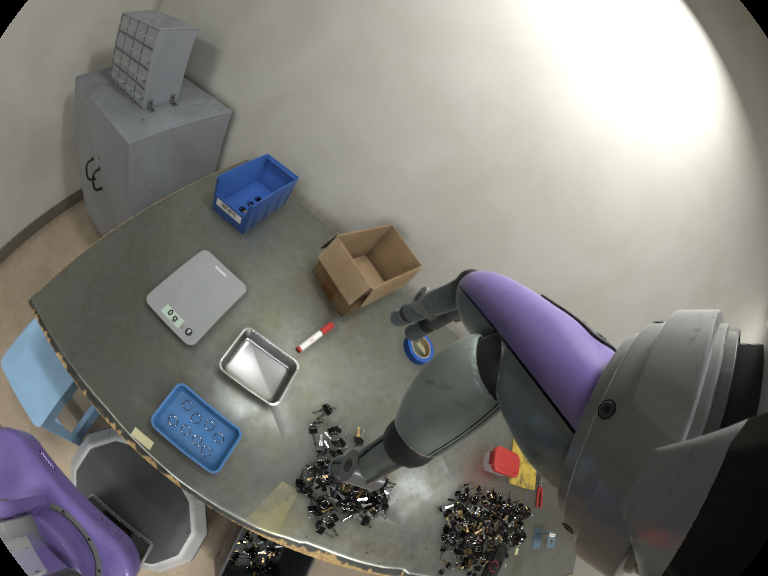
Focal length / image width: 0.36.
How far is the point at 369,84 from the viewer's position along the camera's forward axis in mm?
649

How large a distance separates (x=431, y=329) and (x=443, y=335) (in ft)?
2.843

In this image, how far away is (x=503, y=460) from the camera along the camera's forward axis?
77.3 cm

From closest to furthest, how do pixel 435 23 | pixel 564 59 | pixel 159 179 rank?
pixel 564 59 < pixel 435 23 < pixel 159 179

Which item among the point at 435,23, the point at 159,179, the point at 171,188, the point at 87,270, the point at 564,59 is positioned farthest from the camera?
the point at 171,188

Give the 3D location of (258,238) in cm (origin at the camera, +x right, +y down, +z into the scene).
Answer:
(-37.6, -14.8, 76.0)

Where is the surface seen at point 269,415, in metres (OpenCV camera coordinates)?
(-0.255, 0.284, 0.534)

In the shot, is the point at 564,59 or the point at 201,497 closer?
the point at 201,497

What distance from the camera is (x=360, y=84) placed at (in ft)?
2.150

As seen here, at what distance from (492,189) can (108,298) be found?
105.0cm

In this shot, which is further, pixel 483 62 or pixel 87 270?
pixel 483 62

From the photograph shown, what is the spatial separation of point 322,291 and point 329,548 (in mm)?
698

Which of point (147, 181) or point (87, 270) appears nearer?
point (87, 270)

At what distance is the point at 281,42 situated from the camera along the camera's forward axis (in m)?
0.608

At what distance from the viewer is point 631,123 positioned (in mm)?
438

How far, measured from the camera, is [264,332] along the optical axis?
63.3 centimetres

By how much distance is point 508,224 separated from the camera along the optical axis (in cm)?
77.4

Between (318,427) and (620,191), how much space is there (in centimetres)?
104.6

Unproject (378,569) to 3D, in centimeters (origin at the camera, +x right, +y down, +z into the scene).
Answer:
(-1.4, 69.8, 43.0)

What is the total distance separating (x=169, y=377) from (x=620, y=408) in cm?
66.0

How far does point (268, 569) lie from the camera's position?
2.296 ft

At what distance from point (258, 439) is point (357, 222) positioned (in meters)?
0.751

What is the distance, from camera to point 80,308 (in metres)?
0.348
